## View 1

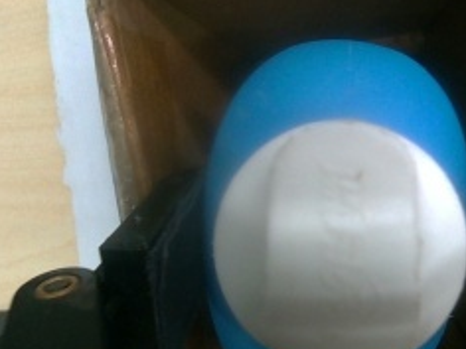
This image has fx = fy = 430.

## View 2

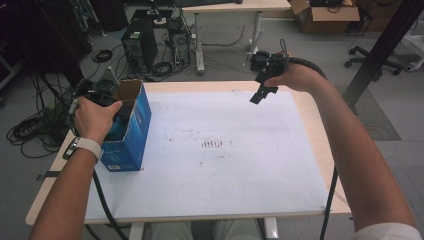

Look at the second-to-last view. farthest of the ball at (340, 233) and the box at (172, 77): box
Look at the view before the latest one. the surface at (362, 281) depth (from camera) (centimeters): 7
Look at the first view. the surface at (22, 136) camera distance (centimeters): 31
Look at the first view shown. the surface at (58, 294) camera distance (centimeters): 7
